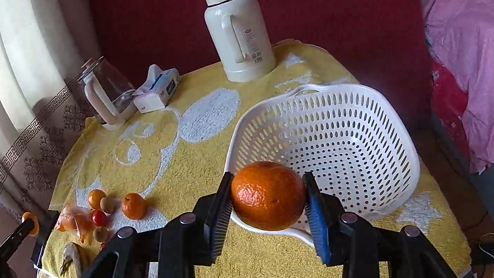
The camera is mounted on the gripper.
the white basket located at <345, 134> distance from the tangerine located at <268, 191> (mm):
188
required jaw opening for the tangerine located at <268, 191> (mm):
36
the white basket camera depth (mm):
254
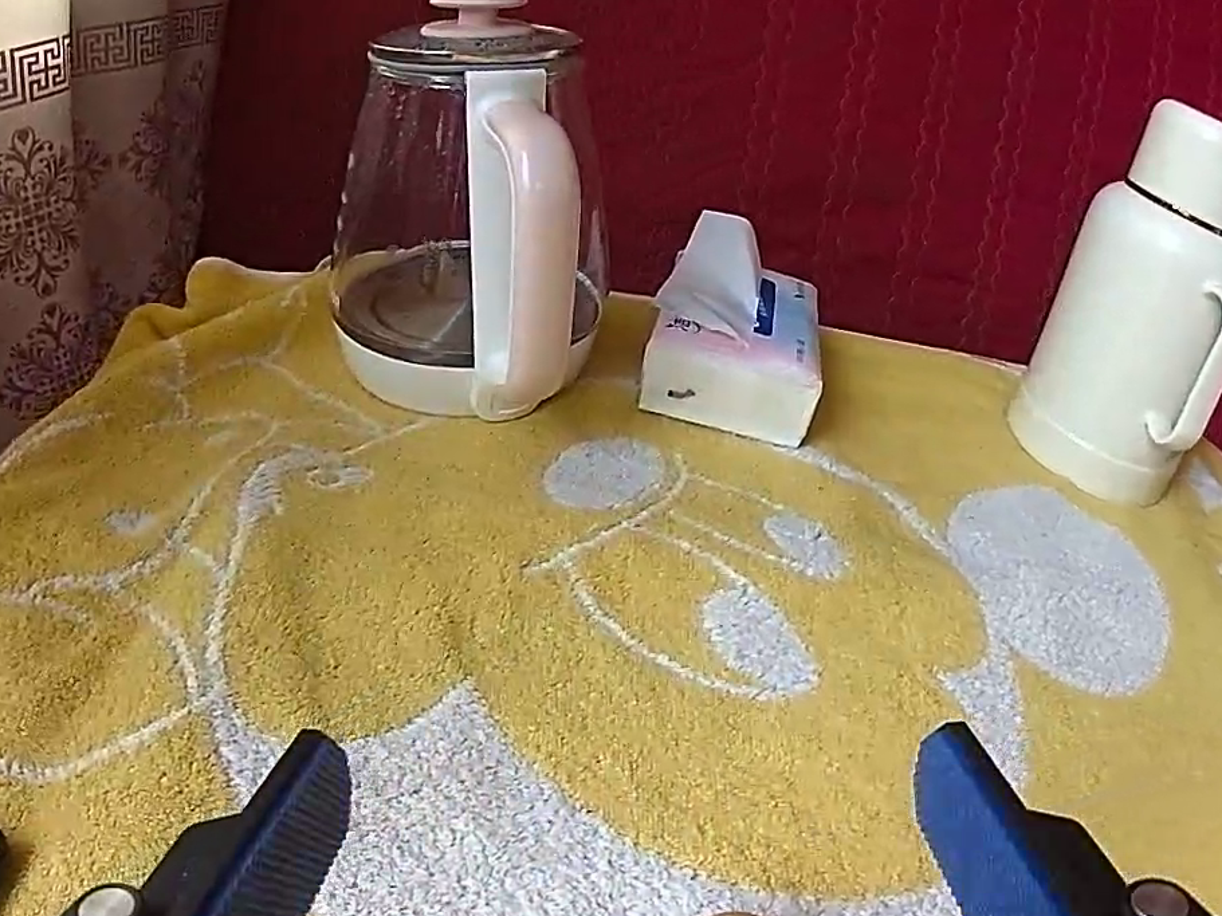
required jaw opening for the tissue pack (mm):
90
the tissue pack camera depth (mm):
415
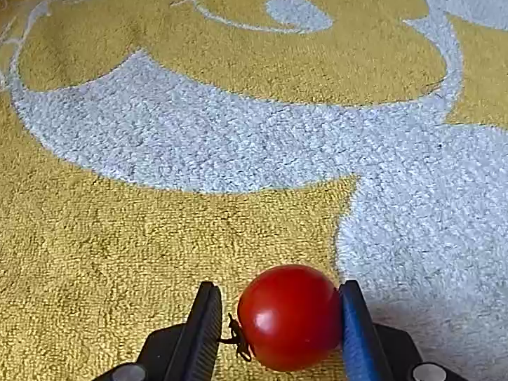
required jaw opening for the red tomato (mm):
26
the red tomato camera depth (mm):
104
